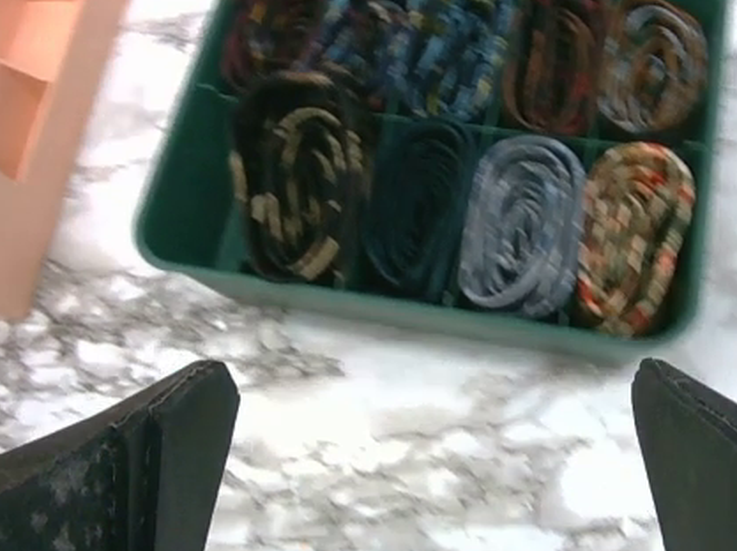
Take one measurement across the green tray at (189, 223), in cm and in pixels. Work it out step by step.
Physical size ≈ 30.6 cm
Opposite edges: (175, 115), (712, 167)
Apparent size = √((712 - 175)² + (167 - 115)²) = 540 px
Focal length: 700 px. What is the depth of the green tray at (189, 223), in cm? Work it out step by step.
Depth = focal length · physical size / apparent size = 700 · 30.6 / 540 = 39.7 cm
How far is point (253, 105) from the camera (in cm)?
35.0
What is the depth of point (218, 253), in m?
0.45
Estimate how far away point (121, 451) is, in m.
0.10
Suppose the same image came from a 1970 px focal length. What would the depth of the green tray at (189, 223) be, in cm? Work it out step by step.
Depth = focal length · physical size / apparent size = 1970 · 30.6 / 540 = 111.6 cm
